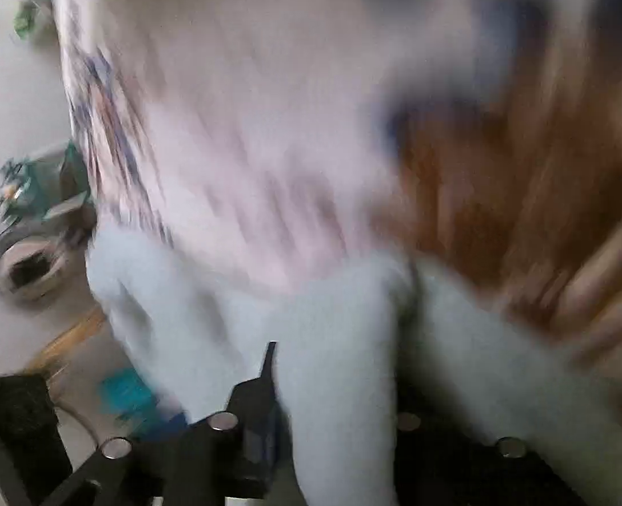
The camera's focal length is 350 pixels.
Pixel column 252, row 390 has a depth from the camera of 3.8in.
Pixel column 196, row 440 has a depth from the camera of 2.8in.
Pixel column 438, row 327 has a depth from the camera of 3.5in.
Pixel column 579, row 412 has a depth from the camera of 2.4in.
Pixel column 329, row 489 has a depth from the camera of 2.7in.
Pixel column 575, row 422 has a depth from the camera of 2.4in.
